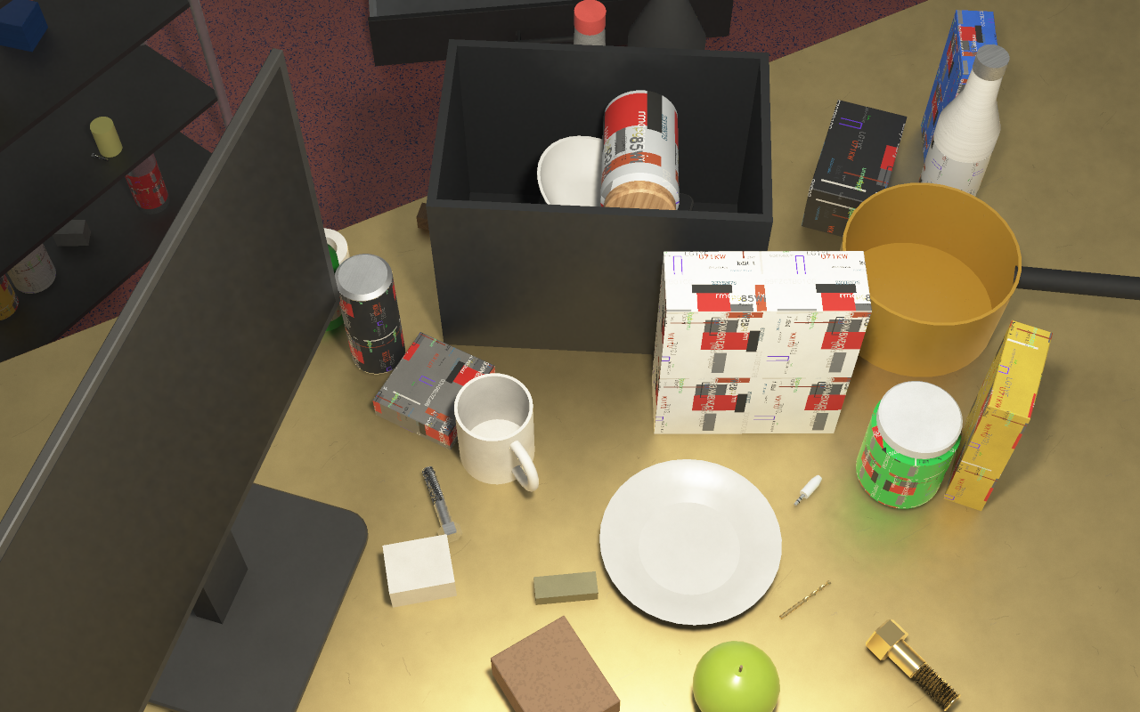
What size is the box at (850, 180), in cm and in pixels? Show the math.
True size ≈ 14.1 cm
Edges: (835, 234), (871, 108)
Size in the image = √((871 − 835)² + (234 − 108)²) = 131 px
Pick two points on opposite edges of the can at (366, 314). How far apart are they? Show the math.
True size ≈ 5.2 cm
Edges: (343, 318), (398, 309)
Size in the image = √((398 − 343)² + (318 − 309)²) = 56 px
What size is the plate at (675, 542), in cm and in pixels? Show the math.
True size ≈ 16.3 cm
Edges: (600, 542), (781, 542)
Size in the image = 781 − 600 = 181 px
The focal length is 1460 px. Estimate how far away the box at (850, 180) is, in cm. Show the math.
Distance from the camera = focal length × true size / size in the image = 1460 × 14.1 / 131 = 157.1 cm
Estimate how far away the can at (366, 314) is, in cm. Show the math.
Distance from the camera = focal length × true size / size in the image = 1460 × 5.2 / 56 = 135.6 cm
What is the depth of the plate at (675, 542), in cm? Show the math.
Distance from the camera = focal length × true size / size in the image = 1460 × 16.3 / 181 = 131.5 cm
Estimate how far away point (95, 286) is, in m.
2.55
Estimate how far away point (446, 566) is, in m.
1.29
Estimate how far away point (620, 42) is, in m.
2.85
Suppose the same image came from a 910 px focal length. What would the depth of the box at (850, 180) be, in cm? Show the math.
Distance from the camera = focal length × true size / size in the image = 910 × 14.1 / 131 = 97.9 cm
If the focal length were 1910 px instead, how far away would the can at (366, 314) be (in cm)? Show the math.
Distance from the camera = focal length × true size / size in the image = 1910 × 5.2 / 56 = 177.4 cm
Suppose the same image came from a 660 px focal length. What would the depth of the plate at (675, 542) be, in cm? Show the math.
Distance from the camera = focal length × true size / size in the image = 660 × 16.3 / 181 = 59.4 cm
